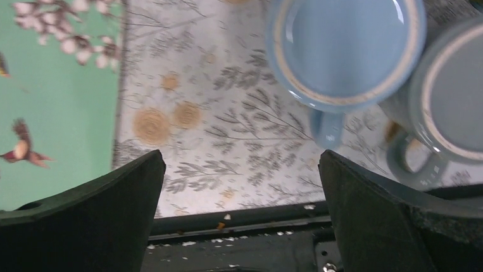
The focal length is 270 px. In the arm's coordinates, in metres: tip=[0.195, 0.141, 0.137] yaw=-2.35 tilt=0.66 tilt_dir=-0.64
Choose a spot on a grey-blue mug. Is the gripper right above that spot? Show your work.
Grey-blue mug: pixel (465, 94)
Spot straight below the gripper: (257, 112)
Gap right in the image ~ 0.143 m
Gap up in the image ~ 0.027 m
Image right, in the arm's axes = (cos(yaw), sin(yaw)) = (cos(-2.35), sin(-2.35)) = (-0.703, -0.711)
Image up, in the arm's axes = (-sin(yaw), cos(yaw)) = (0.711, -0.703)
Move = gap right * image right + gap up * image up = 0.143 * (-0.703, -0.711) + 0.027 * (0.711, -0.703) = (-0.081, -0.121) m
New position = tip + move = (0.195, 0.141) + (-0.081, -0.121) = (0.114, 0.020) m
Distance to move = sqrt((-0.081)**2 + (-0.121)**2) = 0.146 m
Lined up (within 0.02 m)? 0.146 >= 0.02, so no
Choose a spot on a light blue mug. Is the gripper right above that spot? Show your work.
Light blue mug: pixel (345, 31)
Spot straight below the gripper: (257, 112)
Gap right in the image ~ 0.063 m
Gap up in the image ~ 0.069 m
Image right, in the arm's axes = (cos(yaw), sin(yaw)) = (cos(-2.35), sin(-2.35)) = (-0.703, -0.711)
Image up, in the arm's axes = (-sin(yaw), cos(yaw)) = (0.711, -0.703)
Move = gap right * image right + gap up * image up = 0.063 * (-0.703, -0.711) + 0.069 * (0.711, -0.703) = (0.005, -0.093) m
New position = tip + move = (0.195, 0.141) + (0.005, -0.093) = (0.200, 0.048) m
Distance to move = sqrt(0.005**2 + (-0.093)**2) = 0.093 m
Lined up (within 0.02 m)? 0.093 >= 0.02, so no
